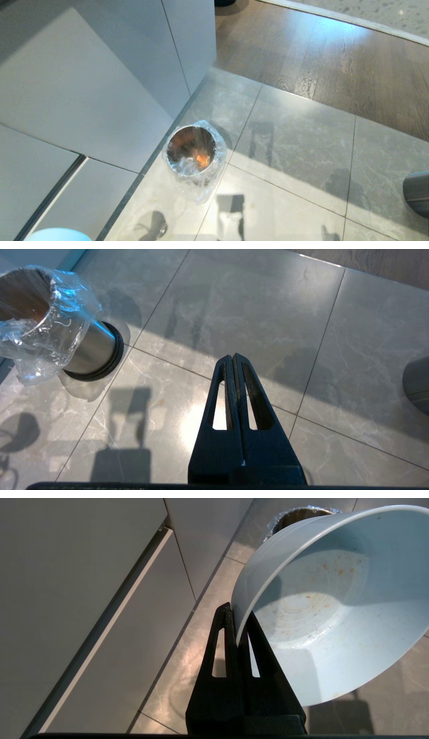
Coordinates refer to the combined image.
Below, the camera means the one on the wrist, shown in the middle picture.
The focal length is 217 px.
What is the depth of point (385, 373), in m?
0.66
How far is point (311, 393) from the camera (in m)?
0.65
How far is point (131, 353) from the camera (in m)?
0.73
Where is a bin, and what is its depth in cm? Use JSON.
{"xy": [50, 322], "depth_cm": 46.1}
